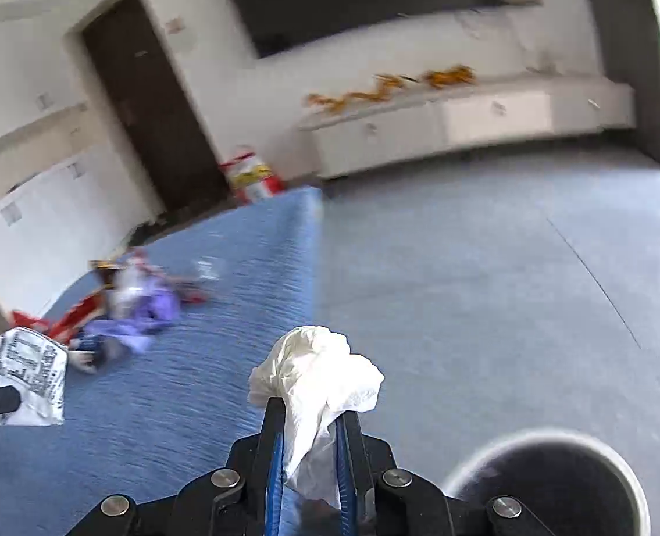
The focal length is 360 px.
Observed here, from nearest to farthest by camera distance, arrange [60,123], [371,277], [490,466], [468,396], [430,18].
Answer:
[490,466]
[468,396]
[371,277]
[430,18]
[60,123]

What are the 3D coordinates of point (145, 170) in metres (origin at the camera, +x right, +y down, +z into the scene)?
(-1.581, -0.905, 2.776)

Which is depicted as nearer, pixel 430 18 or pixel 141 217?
pixel 430 18

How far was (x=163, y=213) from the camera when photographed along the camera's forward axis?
9.365ft

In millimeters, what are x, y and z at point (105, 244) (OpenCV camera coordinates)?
(-1724, -236, 2399)

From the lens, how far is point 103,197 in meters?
2.44

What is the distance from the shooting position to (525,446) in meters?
0.30

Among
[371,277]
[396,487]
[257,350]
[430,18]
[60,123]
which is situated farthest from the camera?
[60,123]

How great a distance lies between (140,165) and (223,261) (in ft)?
9.54

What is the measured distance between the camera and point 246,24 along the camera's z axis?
5.032 feet

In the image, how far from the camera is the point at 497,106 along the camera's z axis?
4.768ft

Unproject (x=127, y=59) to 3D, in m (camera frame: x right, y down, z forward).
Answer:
(-1.583, -1.776, 2.221)

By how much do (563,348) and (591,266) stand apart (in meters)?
0.35

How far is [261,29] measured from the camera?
5.093ft

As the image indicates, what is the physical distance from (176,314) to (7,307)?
2088mm

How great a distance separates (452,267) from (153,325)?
896mm

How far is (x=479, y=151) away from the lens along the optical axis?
181.0 cm

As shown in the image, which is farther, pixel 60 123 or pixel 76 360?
pixel 60 123

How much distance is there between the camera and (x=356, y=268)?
119.6 cm

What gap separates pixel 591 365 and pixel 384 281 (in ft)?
2.11

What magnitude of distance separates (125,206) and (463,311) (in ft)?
9.20

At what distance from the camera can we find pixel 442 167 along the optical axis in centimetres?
173.7

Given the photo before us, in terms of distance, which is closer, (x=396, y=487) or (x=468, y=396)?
(x=396, y=487)
